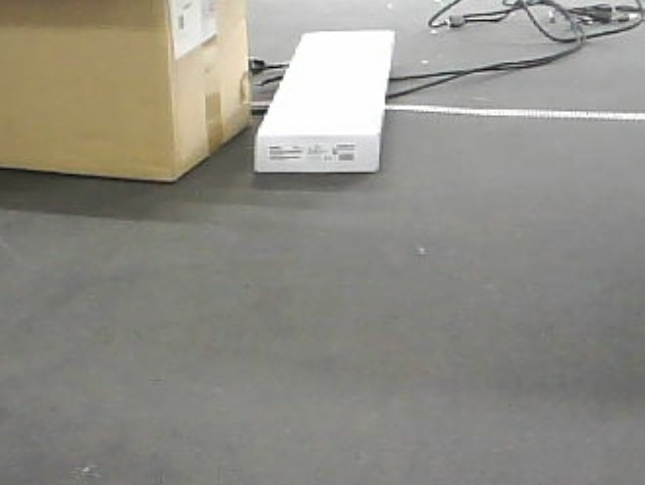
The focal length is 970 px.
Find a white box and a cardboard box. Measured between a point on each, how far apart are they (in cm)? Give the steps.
White box: pixel (321, 124), depth ≈ 110.9 cm
Cardboard box: pixel (86, 61), depth ≈ 106.1 cm
Offset in the image plane ≈ 26.8 cm
Depth offset = 110.9 - 106.1 = 4.8 cm
Total distance = √(offset in the image plane² + depth offset²) = √(26.8² + 4.8²) = 27.2 cm
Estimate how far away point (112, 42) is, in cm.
103.8
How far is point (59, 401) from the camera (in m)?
0.691
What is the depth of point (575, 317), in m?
0.761
